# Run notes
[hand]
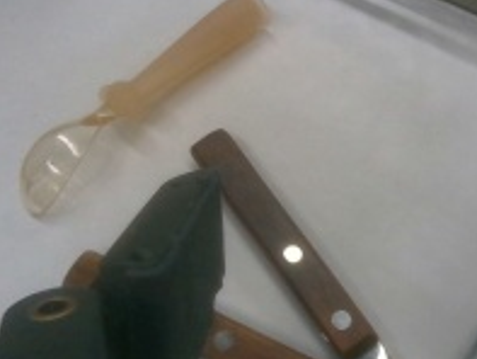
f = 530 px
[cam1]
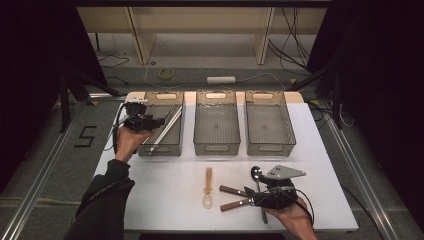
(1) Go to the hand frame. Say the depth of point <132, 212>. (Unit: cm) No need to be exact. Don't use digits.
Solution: Twenty centimetres
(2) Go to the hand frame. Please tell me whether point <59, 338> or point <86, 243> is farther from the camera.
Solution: Point <86, 243>
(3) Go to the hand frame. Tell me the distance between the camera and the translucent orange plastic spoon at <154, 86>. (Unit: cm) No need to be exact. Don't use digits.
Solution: Twenty-two centimetres
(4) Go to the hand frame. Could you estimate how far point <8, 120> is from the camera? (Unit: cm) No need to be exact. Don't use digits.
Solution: Twenty-four centimetres
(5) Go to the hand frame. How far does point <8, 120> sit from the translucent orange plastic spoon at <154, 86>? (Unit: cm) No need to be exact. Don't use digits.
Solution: Seven centimetres
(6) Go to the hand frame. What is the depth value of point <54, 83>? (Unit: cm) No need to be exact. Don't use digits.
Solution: Twenty-five centimetres
